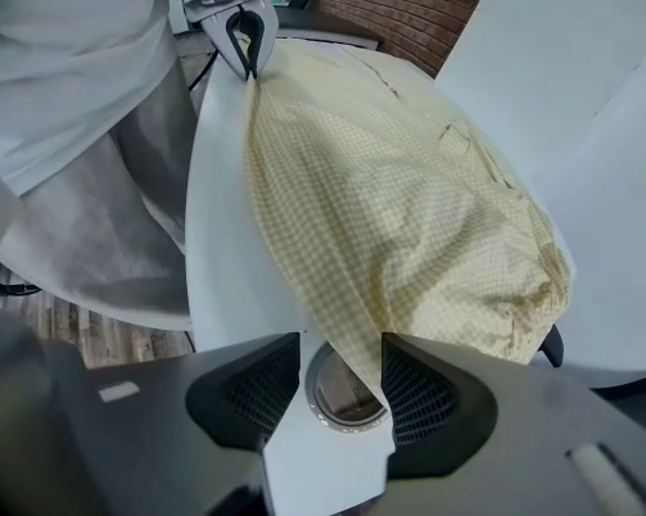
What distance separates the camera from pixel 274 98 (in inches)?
8.09

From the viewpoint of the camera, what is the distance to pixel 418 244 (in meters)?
0.151

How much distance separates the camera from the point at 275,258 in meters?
0.140

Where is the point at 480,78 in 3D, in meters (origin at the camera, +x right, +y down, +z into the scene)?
(0.397, -0.454, 0.277)

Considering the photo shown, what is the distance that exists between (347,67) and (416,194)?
35.8cm

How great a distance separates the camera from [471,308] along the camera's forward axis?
0.450 ft

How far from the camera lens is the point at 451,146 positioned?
0.689 feet

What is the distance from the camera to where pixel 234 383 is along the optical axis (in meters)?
0.055

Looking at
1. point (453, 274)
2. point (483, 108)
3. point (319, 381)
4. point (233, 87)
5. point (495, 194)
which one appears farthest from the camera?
point (483, 108)

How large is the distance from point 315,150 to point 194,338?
18.7cm

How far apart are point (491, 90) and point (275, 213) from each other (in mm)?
597

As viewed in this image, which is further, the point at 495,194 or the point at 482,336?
the point at 495,194

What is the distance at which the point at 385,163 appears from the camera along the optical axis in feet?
0.591

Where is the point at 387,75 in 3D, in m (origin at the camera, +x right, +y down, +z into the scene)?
(0.139, -0.416, 0.316)

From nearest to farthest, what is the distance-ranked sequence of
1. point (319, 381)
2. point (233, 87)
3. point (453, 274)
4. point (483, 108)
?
1. point (319, 381)
2. point (453, 274)
3. point (233, 87)
4. point (483, 108)

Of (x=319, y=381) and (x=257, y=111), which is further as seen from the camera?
(x=257, y=111)

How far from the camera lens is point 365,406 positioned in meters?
0.115

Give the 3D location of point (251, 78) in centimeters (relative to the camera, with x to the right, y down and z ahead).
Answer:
(-10.6, -24.2, 19.8)

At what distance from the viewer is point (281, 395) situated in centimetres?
8.9

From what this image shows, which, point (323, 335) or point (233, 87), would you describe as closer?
point (323, 335)

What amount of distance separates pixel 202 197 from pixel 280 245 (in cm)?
8.7

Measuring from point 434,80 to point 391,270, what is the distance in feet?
2.240
